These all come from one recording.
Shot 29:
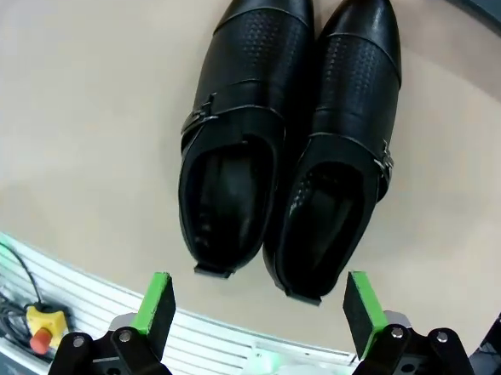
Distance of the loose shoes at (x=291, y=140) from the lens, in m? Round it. The depth is 0.20 meters.
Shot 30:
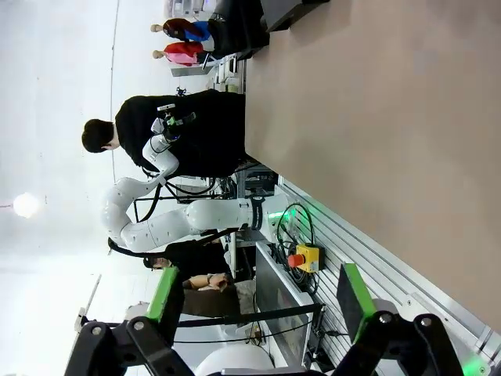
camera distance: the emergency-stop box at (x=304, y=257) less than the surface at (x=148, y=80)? yes
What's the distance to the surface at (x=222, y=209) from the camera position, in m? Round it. The camera is 1.00 meters from the surface at (x=222, y=209).
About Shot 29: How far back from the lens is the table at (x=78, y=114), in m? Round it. That's 0.28 meters.
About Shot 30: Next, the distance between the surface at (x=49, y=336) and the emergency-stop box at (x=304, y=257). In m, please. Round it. Close to 3.21 meters.
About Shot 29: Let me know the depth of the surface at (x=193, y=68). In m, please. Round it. Close to 0.27 meters.
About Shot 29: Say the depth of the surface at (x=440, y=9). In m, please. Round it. Depth: 0.24 meters.
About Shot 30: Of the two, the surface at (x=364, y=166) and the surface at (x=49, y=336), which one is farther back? Farther: the surface at (x=49, y=336)
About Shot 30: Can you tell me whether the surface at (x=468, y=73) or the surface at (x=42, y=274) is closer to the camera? Should be the surface at (x=468, y=73).
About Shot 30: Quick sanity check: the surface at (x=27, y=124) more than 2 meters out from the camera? yes
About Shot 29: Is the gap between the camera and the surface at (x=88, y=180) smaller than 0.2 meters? no
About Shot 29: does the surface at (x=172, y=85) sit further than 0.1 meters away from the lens yes
